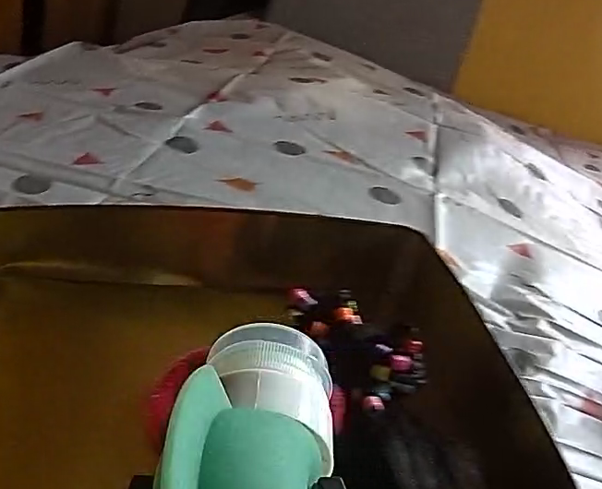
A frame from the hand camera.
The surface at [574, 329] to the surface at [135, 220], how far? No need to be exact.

around 13 inches

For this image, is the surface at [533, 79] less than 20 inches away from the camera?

no

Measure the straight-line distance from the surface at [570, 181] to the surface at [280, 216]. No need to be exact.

around 21 inches

